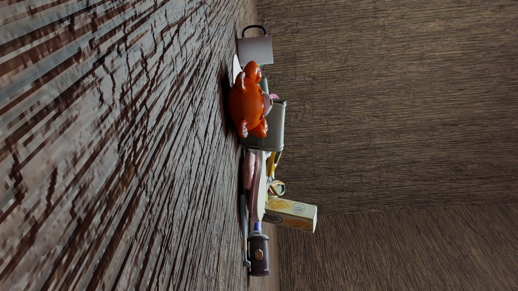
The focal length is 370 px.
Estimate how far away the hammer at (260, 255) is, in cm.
102.2
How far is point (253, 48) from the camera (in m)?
1.031
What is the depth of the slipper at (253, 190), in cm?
90.9
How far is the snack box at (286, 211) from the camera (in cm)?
134.7
